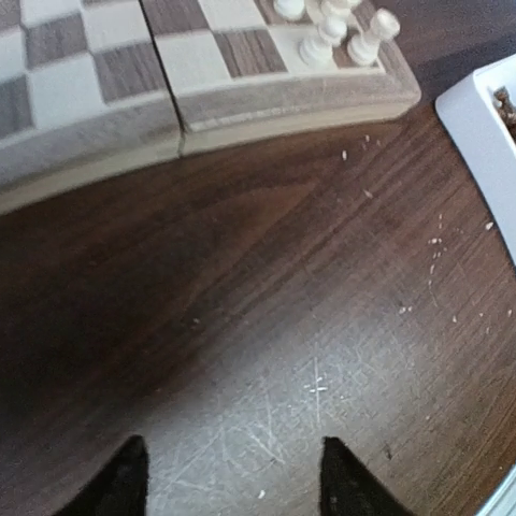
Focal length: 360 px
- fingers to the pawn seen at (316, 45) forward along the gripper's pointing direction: 5 inches
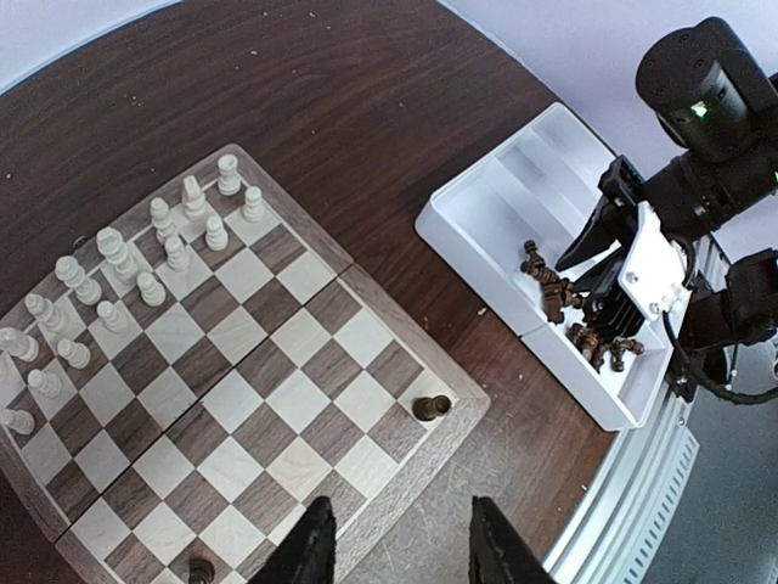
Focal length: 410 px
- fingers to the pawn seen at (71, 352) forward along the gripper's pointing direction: 4 inches
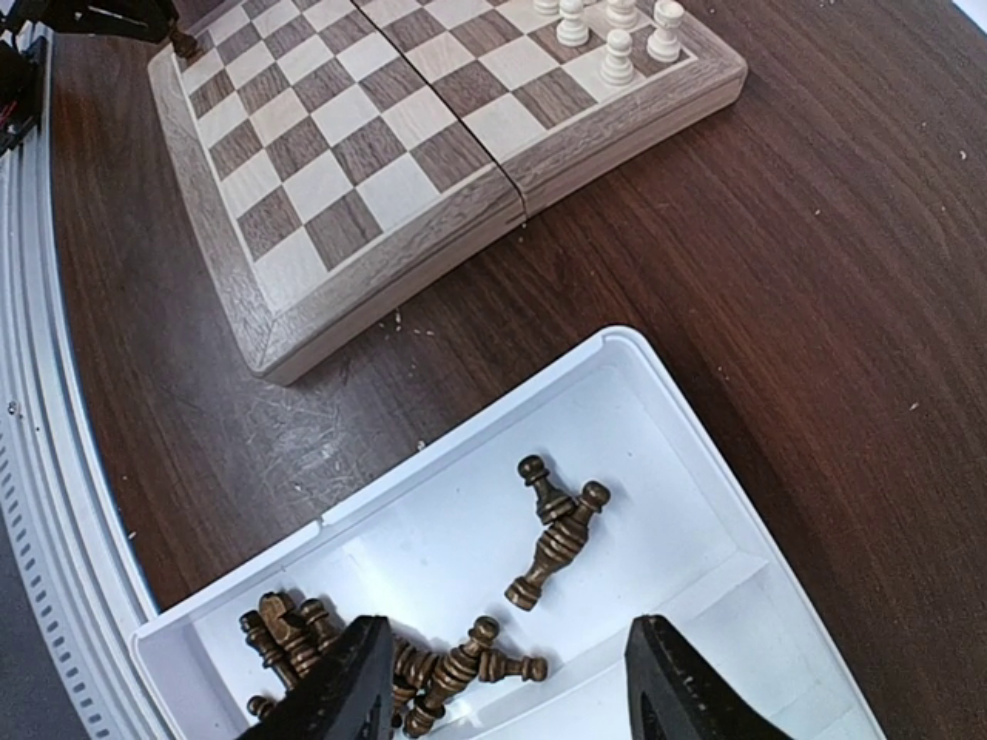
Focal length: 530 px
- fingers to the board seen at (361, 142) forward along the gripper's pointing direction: 8 inches
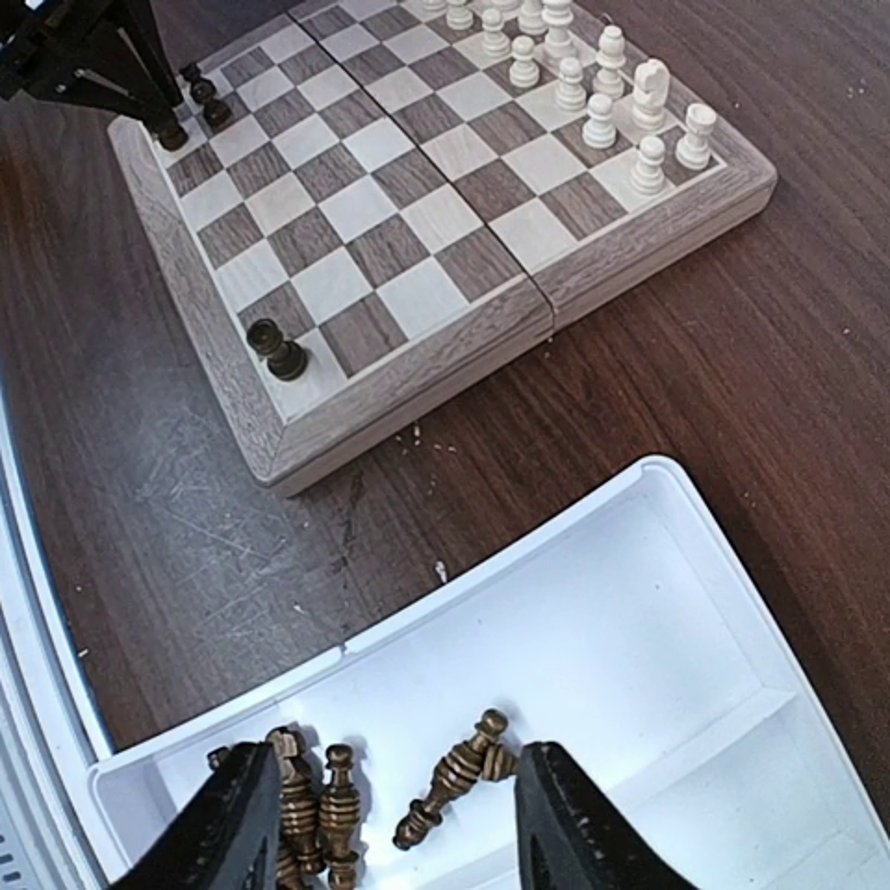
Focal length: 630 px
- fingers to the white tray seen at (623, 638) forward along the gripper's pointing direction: 5 inches
